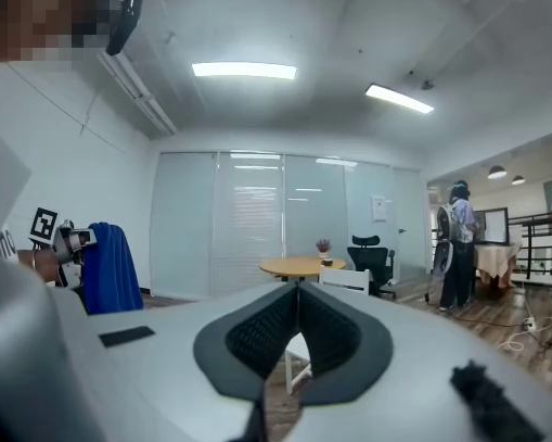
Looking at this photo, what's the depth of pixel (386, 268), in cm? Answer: about 189.8 cm
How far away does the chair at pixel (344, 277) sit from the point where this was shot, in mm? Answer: about 1055 mm
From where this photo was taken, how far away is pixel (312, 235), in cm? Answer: about 258.0 cm
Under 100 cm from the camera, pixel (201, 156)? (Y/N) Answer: N
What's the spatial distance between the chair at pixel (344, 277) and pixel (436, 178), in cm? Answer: about 347.8 cm
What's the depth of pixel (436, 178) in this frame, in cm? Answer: about 242.9 cm
